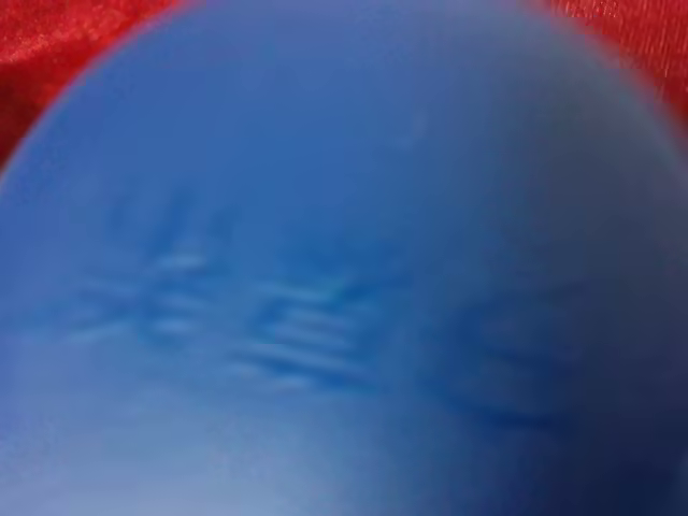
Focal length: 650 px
Depth reading at the spot at (670, 36)? Reply in plain English. The z-distance from the camera to the spot at (670, 36) is 8.8 inches.
camera to the spot at (94, 52) distance pls
Reply in plain English. The spot at (94, 52) lies at roughly 9.4 inches from the camera.
What's the depth to the spot at (95, 44)? Reply in plain English. The spot at (95, 44) has a depth from the camera of 9.4 inches.
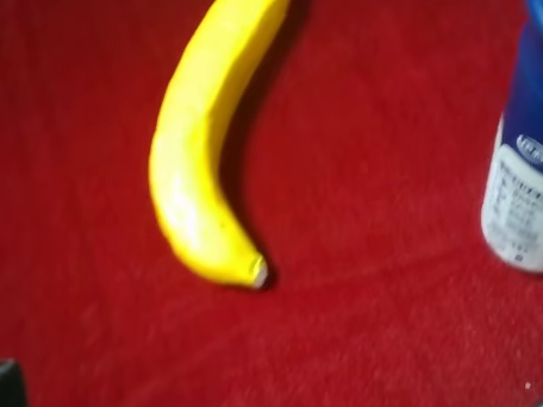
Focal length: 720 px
Depth reading at the spot at (149, 359)? Reply in plain English. The z-distance from the camera to the spot at (149, 359) is 13.8 inches.
camera to the spot at (188, 221) distance pls
Reply in plain English. The spot at (188, 221) lies at roughly 13.5 inches from the camera.
What's the depth to the spot at (231, 295)? Reply in plain English. The spot at (231, 295) has a depth from the camera of 14.0 inches.
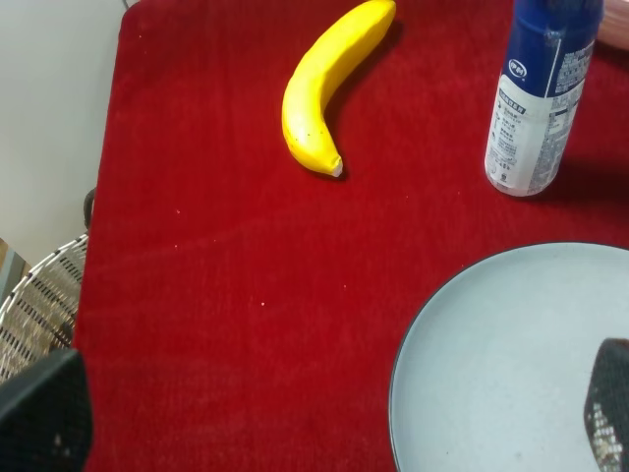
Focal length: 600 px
Depth reading at the spot at (526, 273)? Reply in plain English. The z-distance from the camera to the spot at (526, 273) is 14.9 inches.
camera to the spot at (510, 80) distance pls
Reply in plain English. The spot at (510, 80) lies at roughly 13.8 inches from the camera.
What's the depth to the spot at (453, 308)? Reply in plain English. The spot at (453, 308) has a depth from the camera of 14.5 inches.
